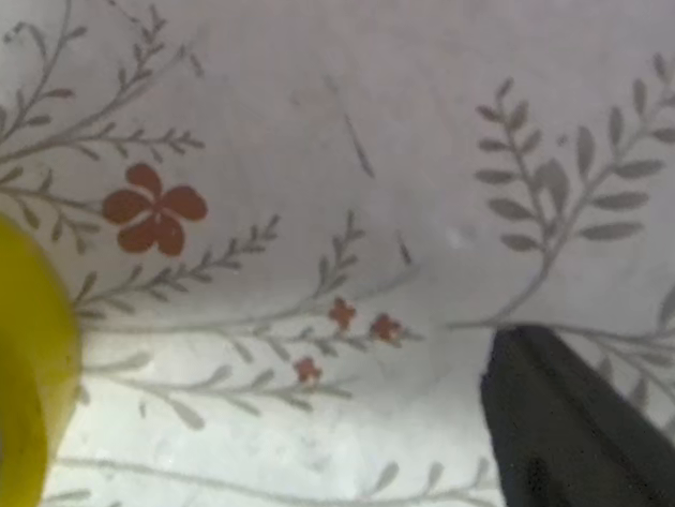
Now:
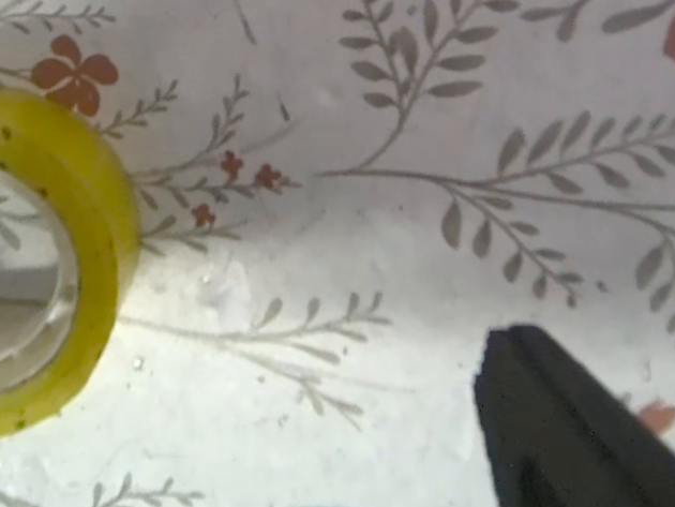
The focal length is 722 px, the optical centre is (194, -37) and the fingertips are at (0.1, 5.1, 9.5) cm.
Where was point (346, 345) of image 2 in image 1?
out of view
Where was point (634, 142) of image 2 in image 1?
out of view
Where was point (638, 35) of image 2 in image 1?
out of view
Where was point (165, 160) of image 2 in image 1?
[262, 307]
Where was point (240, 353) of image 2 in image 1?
out of view
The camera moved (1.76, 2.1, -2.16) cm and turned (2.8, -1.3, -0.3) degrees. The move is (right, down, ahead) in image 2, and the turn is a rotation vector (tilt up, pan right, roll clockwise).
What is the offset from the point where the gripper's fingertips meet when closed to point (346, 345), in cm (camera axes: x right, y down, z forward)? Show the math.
Same point in image 1: out of view, so can't triangulate
Depth ≈ 12.6 cm
Right of the camera ≈ 2.7 cm
Down from the camera ≈ 6.2 cm
From the fingertips = (right, down, depth) − fingertips = (2.7, 6.2, 12.6) − (0.1, 5.1, 9.5) = (2.6, 1.1, 3.1) cm
Between the fingers? no
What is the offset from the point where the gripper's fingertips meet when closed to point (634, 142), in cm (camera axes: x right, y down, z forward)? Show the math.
Same point in image 1: out of view, so can't triangulate
Depth ≈ 11.8 cm
Right of the camera ≈ 7.2 cm
Down from the camera ≈ 2.7 cm
From the fingertips = (right, down, depth) − fingertips = (7.2, 2.7, 11.8) − (0.1, 5.1, 9.5) = (7.1, -2.4, 2.3) cm
Between the fingers? no
